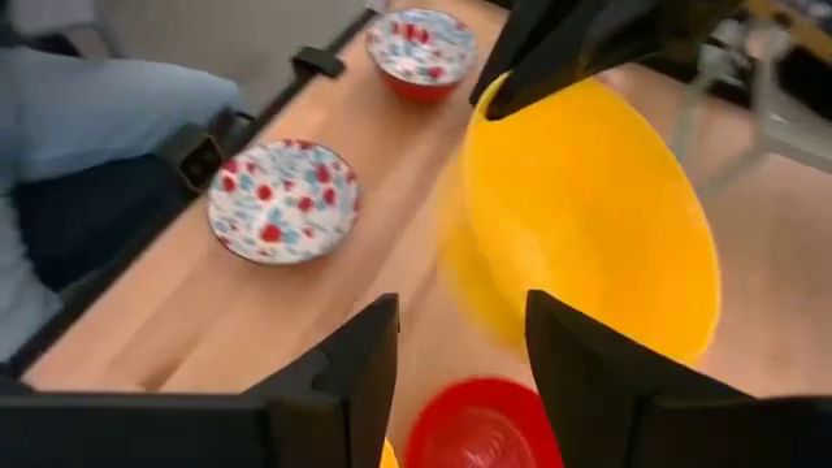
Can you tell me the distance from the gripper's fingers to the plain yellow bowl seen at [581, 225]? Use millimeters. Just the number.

128

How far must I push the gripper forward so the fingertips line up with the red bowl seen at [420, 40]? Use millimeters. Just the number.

436

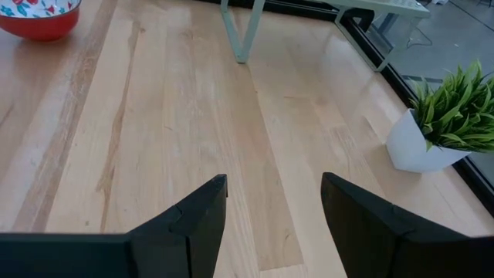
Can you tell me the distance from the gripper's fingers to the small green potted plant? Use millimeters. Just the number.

281

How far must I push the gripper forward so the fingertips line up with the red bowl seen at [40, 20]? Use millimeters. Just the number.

255

